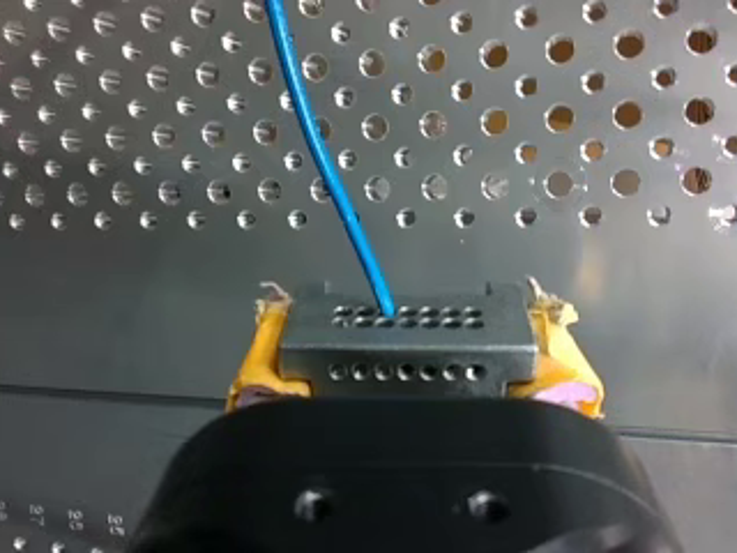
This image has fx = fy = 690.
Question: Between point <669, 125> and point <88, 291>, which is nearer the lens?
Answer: point <669, 125>

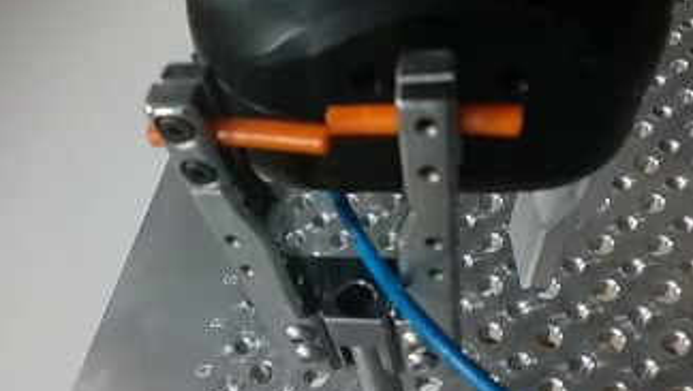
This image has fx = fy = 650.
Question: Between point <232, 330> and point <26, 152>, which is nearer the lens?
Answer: point <232, 330>

